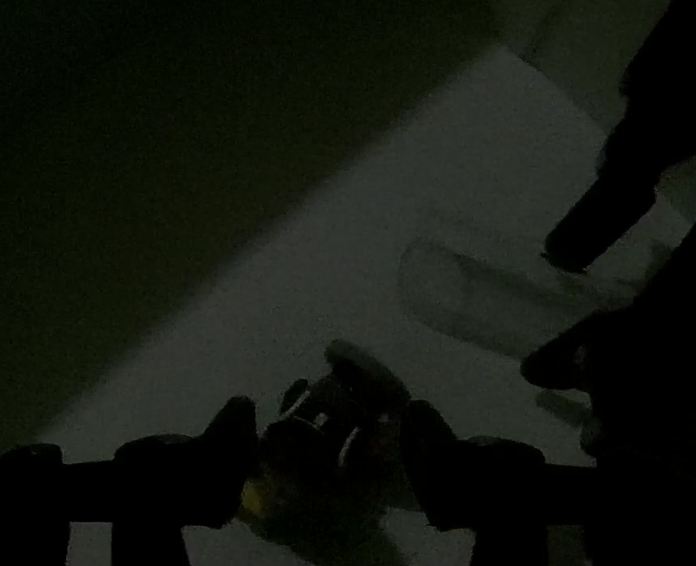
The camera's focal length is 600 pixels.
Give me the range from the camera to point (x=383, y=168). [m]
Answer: 0.222
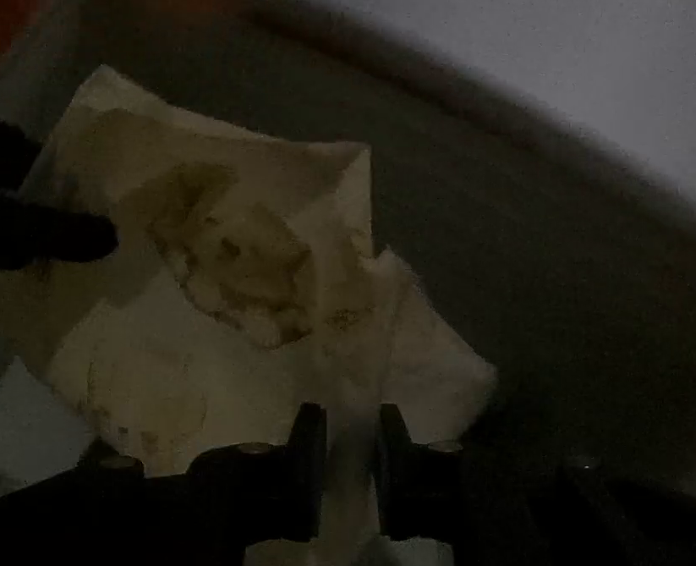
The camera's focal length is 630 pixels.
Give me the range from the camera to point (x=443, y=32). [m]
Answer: 0.289
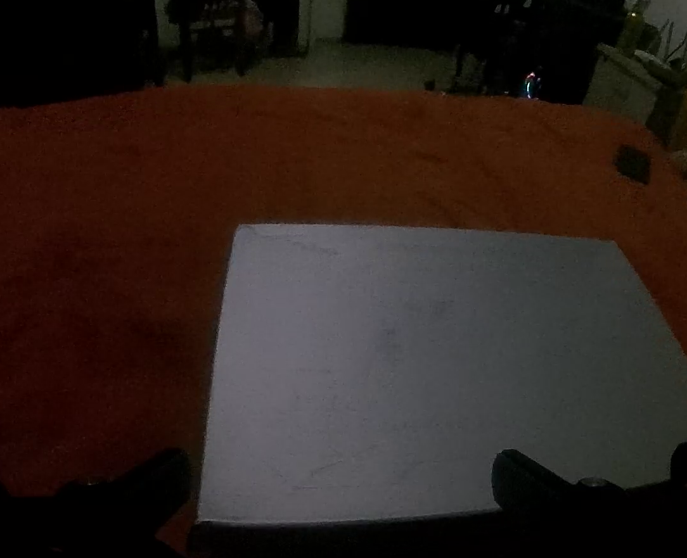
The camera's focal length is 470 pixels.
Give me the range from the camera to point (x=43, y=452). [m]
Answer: 0.298
